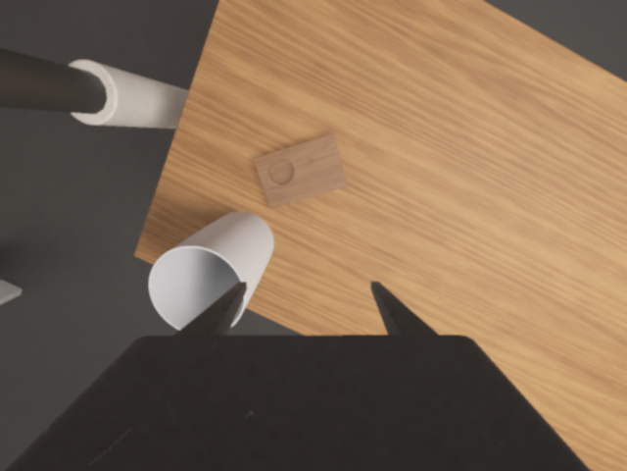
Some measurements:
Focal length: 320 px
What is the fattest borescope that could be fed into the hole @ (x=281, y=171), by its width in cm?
4.1
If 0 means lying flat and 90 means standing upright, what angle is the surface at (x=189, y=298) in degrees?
90
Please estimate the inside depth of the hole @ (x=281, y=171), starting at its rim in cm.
0.7
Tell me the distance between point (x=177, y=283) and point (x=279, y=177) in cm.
21.8
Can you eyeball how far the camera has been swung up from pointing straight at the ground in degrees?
17
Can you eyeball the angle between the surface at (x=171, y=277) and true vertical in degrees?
0
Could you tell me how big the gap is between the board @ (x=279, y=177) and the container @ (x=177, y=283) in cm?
2.5
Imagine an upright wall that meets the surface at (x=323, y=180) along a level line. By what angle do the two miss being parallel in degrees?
90
